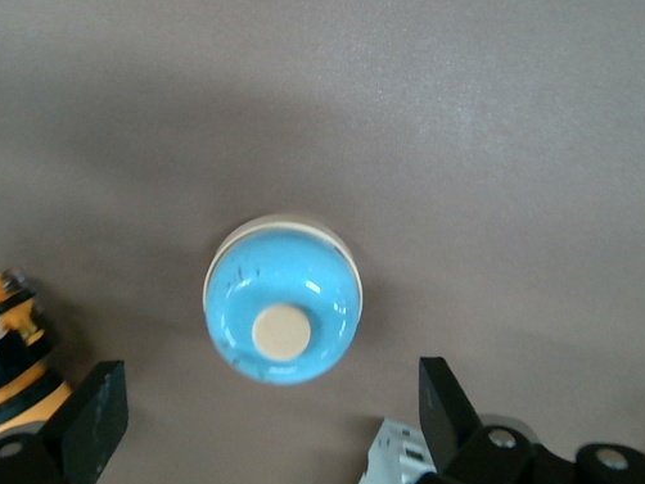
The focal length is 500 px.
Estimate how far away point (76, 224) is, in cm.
20.6
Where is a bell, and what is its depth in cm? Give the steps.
Pixel: (283, 302)
Edges: (270, 383), (294, 222)
Span in pixels = √((294 − 270)² + (383 − 222)²) = 163 px
Real span ≈ 6.0 cm
Distance = focal length × real span ÷ span in pixels = 500 × 6.0 ÷ 163 = 18.4 cm
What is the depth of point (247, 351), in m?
0.175
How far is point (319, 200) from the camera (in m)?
0.204
